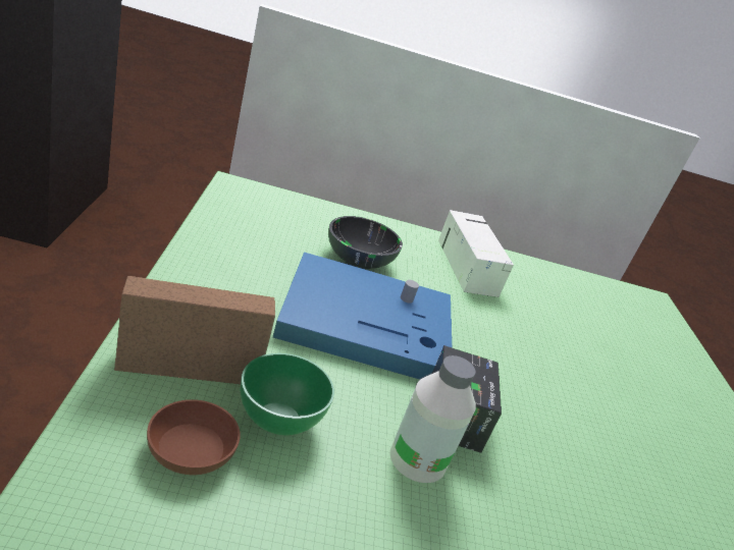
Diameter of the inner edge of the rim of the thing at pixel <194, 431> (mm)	74 mm
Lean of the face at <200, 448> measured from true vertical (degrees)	90 degrees
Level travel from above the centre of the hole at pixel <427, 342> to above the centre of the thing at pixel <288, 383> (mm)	217 mm
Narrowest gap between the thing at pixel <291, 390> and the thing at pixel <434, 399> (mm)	69 mm
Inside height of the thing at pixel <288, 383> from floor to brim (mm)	44 mm
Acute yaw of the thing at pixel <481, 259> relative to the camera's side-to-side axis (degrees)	81 degrees
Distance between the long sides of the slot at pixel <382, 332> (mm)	20 mm
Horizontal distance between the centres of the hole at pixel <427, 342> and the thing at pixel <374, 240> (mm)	215 mm
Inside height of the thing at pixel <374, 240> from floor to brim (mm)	40 mm
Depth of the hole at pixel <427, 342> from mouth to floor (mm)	11 mm
